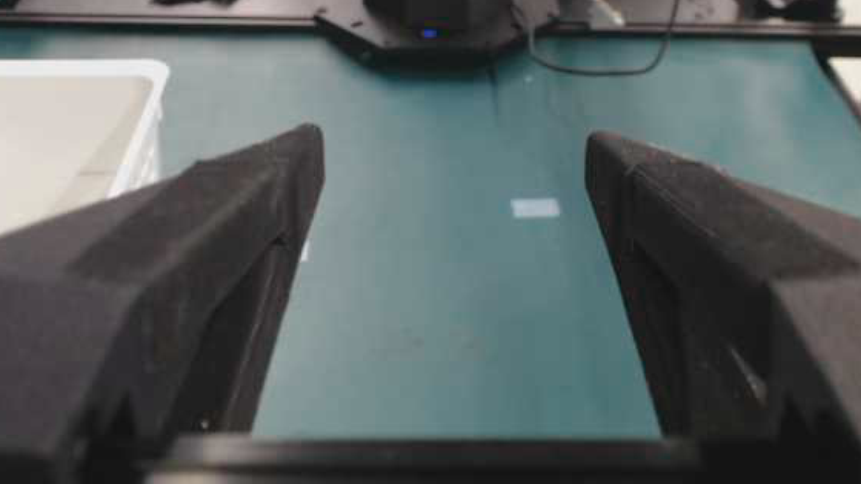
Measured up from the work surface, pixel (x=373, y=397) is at 0.0cm.
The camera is 38.7cm above the work surface.
